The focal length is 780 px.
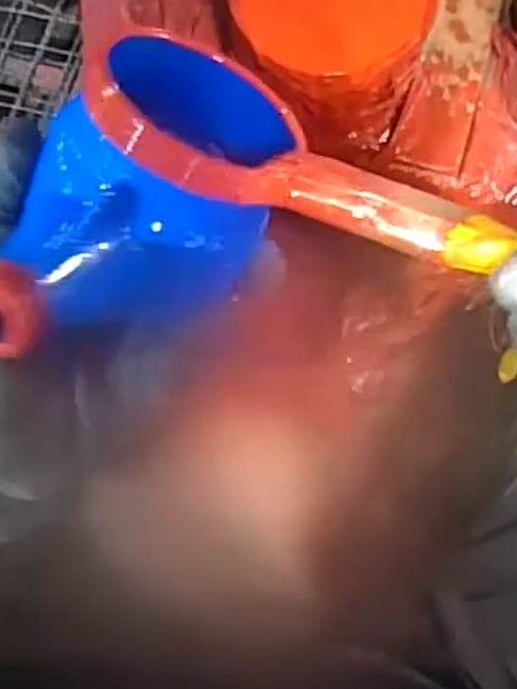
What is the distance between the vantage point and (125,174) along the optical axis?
235 mm

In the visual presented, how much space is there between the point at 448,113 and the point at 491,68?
60 mm

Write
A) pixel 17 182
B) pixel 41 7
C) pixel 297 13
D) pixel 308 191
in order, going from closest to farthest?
pixel 308 191
pixel 17 182
pixel 297 13
pixel 41 7

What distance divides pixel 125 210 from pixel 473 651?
32.7 centimetres

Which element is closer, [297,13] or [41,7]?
[297,13]

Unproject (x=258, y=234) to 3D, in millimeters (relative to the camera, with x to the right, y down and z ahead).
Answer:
(0, -40, 279)

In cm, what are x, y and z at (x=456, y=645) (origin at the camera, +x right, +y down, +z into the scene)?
(10.9, 16.4, 43.8)

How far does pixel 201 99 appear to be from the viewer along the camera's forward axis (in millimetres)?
264

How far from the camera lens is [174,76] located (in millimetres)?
259

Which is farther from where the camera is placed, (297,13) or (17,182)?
(297,13)

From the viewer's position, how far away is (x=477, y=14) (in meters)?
0.649

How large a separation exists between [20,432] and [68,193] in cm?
10.1

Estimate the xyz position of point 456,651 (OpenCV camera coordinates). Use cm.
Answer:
(10.8, 16.7, 43.6)

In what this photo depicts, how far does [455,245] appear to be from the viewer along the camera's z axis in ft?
0.702

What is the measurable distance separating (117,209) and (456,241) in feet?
0.337

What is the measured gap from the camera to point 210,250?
27.6cm

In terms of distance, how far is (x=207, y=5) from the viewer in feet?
2.146

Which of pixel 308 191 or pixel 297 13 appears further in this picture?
pixel 297 13

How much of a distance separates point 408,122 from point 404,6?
3.58 inches

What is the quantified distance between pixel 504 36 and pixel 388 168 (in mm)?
159

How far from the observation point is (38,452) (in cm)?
30.6

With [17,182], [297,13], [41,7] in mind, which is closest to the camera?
[17,182]

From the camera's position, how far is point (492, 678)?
42.6 cm
